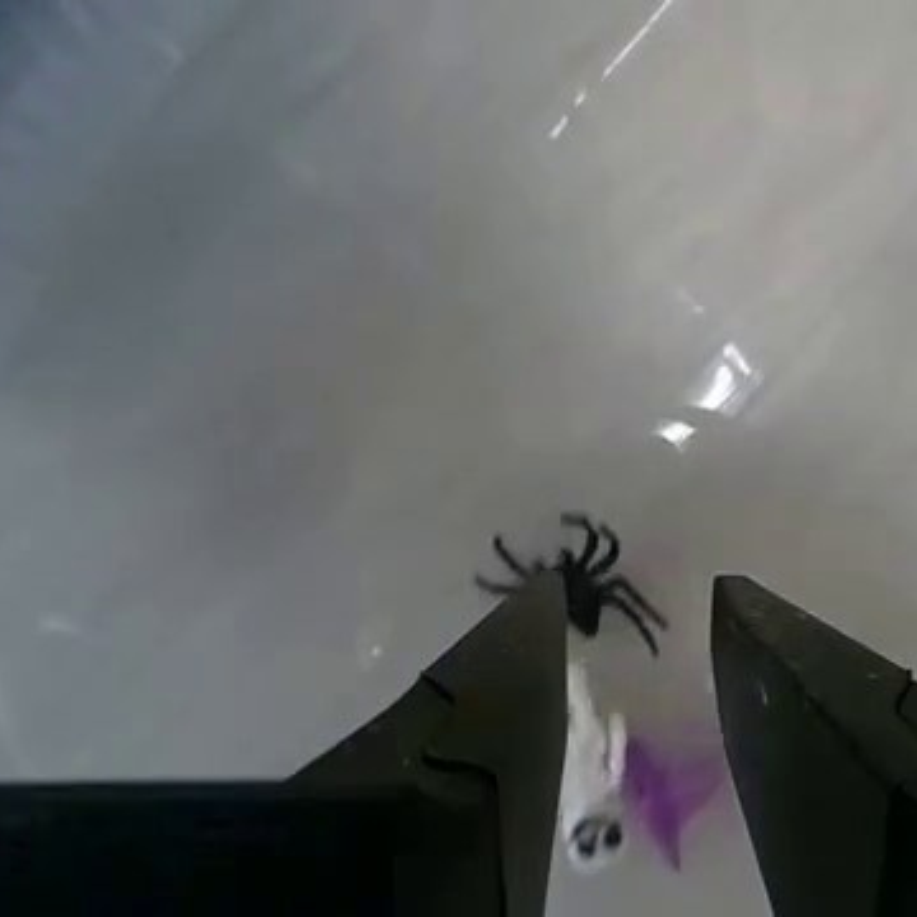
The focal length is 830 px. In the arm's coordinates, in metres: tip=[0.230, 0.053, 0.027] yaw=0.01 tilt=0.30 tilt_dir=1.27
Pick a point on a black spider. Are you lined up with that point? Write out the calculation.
Black spider: at (597, 587)
Where the gripper would land: (607, 563)
Error right in the image: about -0.002 m
Error up in the image: about -0.004 m
Image right, in the arm's axes = (cos(yaw), sin(yaw)) = (cos(0.01), sin(0.01)) = (1.000, 0.010)
Image up, in the arm's axes = (-sin(yaw), cos(yaw)) = (-0.010, 1.000)
Move = error right * image right + error up * image up = -0.002 * (1.000, 0.010) + (-0.004) * (-0.010, 1.000) = (-0.002, -0.004) m
Target = tip + move = (0.230, 0.053) + (-0.002, -0.004) = (0.228, 0.049) m
Length of the move = sqrt((-0.002)^2 + (-0.004)^2) = 0.004 m
Lined up (within 0.02 m)? 0.004 < 0.02, so yes
